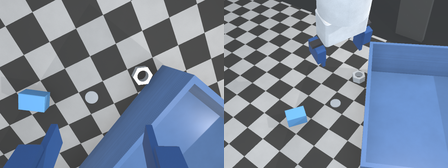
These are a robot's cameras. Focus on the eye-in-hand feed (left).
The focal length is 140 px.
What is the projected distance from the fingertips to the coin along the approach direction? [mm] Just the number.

103

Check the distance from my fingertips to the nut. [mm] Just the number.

128

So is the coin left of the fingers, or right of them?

left

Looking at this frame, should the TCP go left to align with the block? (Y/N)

Y

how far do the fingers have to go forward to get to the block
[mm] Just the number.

79

